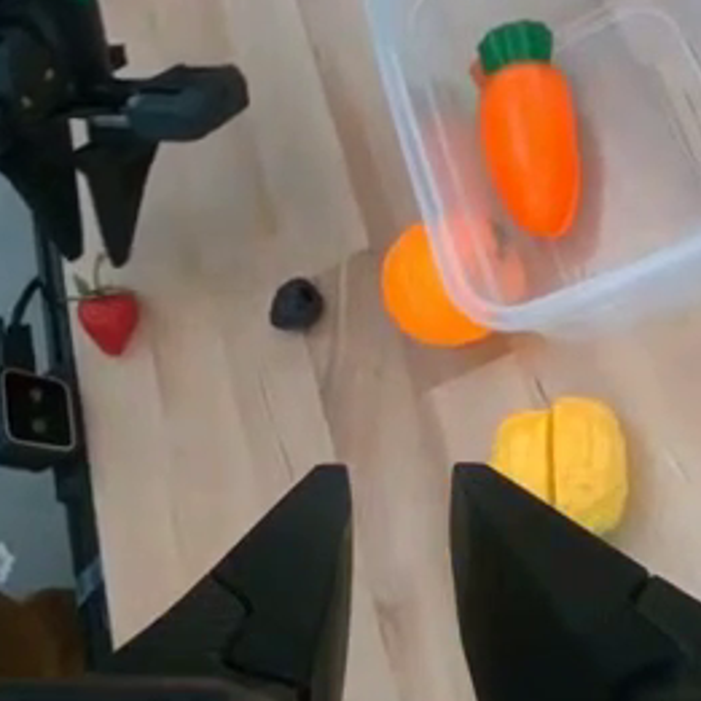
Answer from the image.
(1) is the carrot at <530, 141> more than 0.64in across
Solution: Yes.
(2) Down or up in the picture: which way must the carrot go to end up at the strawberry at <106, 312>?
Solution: Down.
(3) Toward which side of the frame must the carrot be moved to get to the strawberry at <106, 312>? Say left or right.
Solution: Left.
